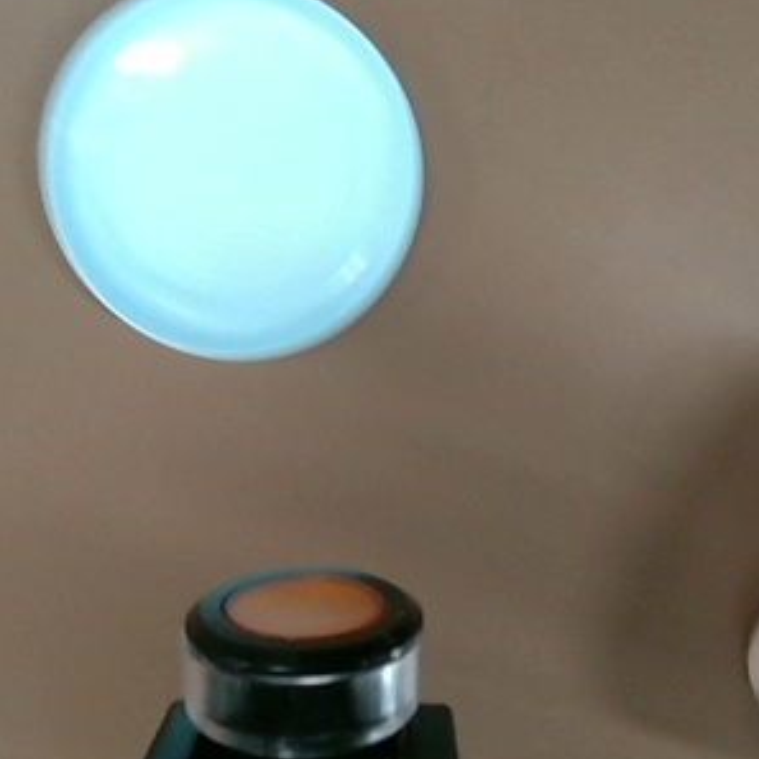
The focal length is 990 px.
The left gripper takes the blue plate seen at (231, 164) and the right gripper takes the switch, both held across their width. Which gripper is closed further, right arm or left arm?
right arm

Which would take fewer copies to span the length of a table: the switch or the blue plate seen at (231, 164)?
the blue plate

